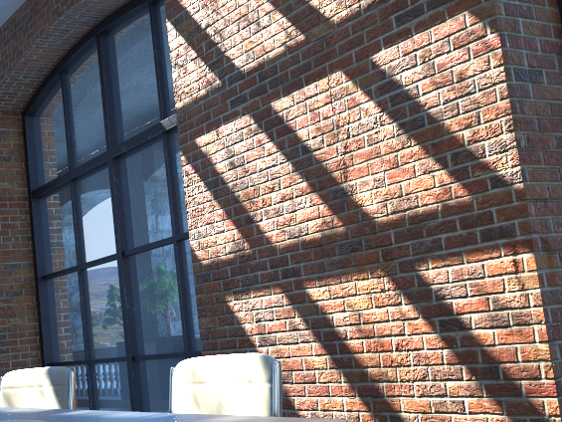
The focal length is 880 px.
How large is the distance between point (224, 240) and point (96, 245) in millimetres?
2760

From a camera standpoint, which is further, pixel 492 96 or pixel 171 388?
pixel 492 96

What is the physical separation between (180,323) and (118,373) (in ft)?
3.73

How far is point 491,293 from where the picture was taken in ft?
11.5

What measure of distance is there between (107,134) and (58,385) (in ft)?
12.9

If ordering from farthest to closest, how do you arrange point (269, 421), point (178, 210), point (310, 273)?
point (178, 210)
point (310, 273)
point (269, 421)

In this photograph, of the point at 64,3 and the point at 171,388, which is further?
the point at 64,3

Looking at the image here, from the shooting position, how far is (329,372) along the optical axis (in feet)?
14.1

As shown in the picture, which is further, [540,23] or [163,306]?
[163,306]

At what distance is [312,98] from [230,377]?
2.22 m

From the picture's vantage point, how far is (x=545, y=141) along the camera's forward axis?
3508mm

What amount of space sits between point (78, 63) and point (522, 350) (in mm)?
5407

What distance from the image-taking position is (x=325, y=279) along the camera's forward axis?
4302 mm

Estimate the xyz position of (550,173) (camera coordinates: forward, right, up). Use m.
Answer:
(3.49, 1.03, 0.14)

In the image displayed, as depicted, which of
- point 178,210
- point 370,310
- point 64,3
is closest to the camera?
point 370,310

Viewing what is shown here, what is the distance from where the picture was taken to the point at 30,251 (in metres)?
8.41

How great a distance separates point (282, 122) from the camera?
4.55 metres

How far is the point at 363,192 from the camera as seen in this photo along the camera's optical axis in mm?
4080

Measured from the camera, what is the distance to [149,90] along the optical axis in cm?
667

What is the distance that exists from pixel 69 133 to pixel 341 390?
4.50 meters

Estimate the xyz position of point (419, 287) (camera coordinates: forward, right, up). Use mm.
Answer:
(3813, 584, -324)

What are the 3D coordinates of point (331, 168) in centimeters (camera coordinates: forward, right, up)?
(425, 24, 20)

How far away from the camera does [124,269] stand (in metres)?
6.96
